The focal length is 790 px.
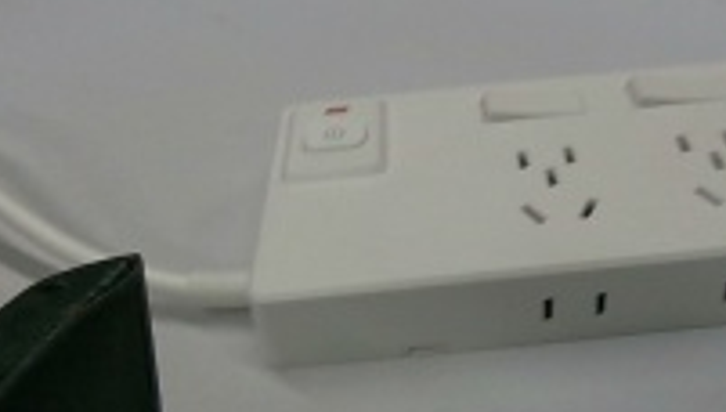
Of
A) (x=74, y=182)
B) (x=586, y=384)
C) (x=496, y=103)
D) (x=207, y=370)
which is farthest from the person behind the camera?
(x=74, y=182)

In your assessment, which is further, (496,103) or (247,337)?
(496,103)

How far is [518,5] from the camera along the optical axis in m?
0.34

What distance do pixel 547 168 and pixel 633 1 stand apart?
158mm

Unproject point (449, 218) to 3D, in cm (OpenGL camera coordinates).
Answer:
(2.2, -0.3, -19.6)

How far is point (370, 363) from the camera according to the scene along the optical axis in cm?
19.4

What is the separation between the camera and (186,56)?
13.38 inches

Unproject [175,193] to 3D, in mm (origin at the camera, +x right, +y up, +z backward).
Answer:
(-60, 4, -262)

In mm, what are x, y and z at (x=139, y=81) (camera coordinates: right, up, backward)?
(-89, 50, -328)

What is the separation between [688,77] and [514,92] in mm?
52

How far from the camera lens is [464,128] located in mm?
226

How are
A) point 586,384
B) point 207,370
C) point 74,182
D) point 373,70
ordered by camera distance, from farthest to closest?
point 373,70, point 74,182, point 207,370, point 586,384

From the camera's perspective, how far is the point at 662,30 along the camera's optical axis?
0.30 metres

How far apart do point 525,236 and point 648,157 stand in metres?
0.04

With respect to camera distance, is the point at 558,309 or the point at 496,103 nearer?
the point at 558,309

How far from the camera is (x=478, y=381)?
184 millimetres

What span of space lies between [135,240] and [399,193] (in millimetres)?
88

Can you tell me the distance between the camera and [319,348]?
0.19 metres

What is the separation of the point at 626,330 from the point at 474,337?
0.04 meters

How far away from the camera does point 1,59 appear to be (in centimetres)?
36.1

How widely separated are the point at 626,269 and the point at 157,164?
0.549ft

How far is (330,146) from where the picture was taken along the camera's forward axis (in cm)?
22.6

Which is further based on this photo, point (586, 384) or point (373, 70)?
point (373, 70)
